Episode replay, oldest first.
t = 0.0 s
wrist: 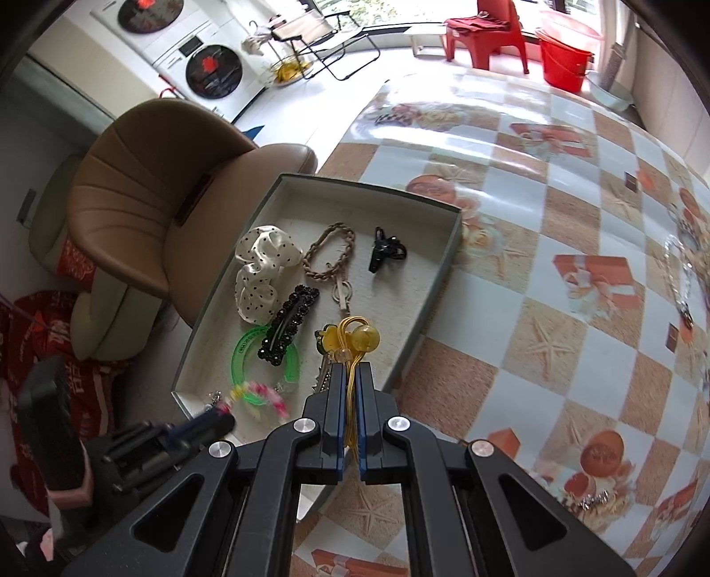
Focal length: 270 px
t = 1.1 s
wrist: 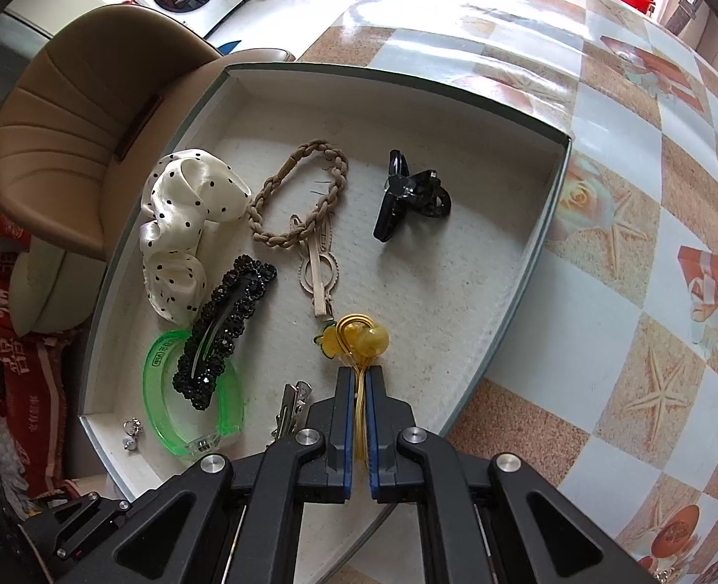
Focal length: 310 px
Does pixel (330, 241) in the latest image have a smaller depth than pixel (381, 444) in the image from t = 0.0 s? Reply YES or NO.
NO.
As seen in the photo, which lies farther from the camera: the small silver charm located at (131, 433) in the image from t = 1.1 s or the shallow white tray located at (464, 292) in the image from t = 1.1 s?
small silver charm
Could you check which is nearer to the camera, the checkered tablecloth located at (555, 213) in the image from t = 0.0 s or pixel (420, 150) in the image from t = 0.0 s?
checkered tablecloth located at (555, 213) in the image from t = 0.0 s
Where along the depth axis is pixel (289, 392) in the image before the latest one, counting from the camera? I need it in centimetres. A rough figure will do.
24
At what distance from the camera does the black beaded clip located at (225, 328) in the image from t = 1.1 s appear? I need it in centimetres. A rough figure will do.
13
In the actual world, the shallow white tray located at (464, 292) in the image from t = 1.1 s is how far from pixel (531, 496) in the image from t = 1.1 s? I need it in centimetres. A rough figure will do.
9
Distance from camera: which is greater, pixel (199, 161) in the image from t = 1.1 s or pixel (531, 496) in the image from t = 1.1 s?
pixel (199, 161) in the image from t = 1.1 s
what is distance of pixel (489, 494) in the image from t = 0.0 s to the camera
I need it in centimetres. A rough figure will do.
4
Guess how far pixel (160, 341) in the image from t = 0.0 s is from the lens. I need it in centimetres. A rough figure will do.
122
